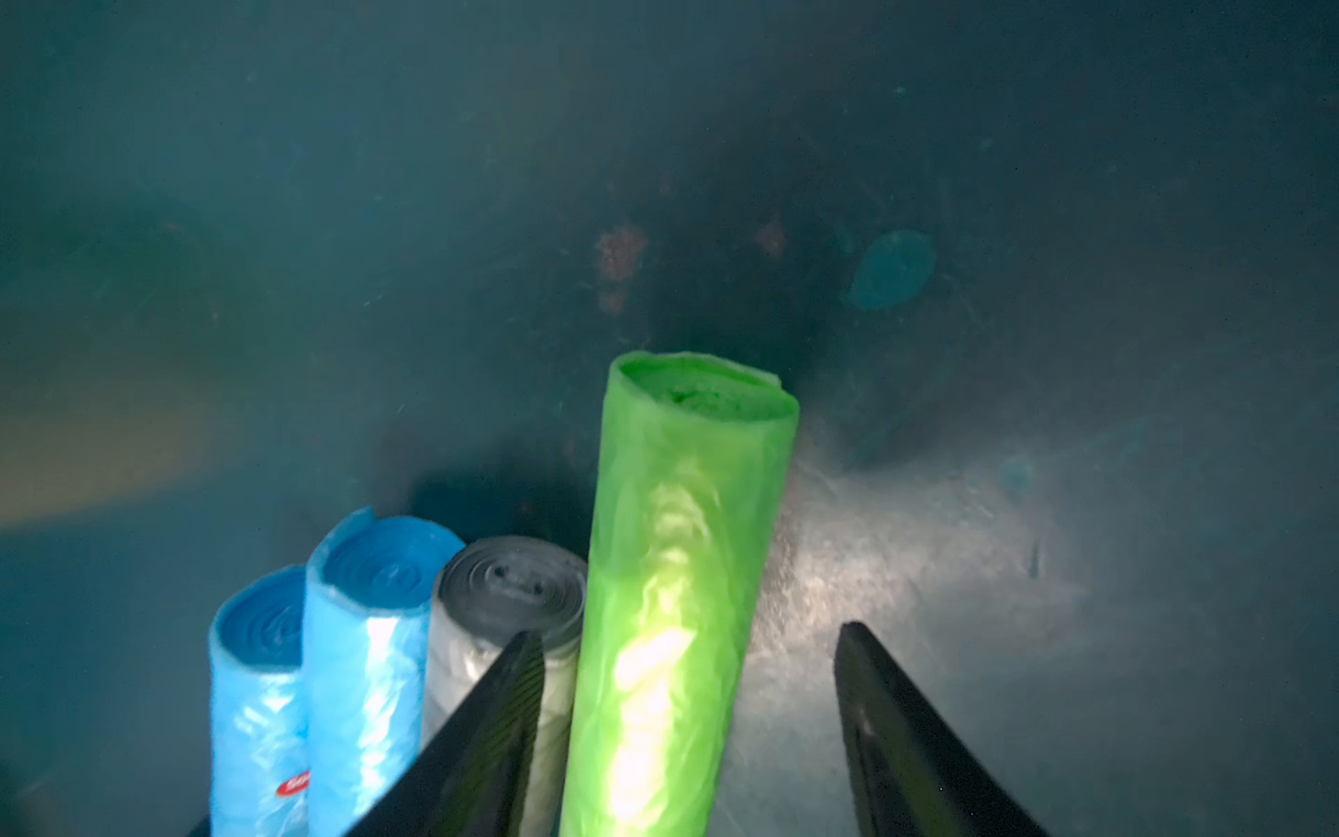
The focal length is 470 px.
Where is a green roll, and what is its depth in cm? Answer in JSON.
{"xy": [699, 416], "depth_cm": 8.8}
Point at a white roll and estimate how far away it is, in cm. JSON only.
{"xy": [509, 588], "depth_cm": 13.3}
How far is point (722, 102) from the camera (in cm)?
11.0
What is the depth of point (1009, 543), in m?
0.113
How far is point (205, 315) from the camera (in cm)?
18.0
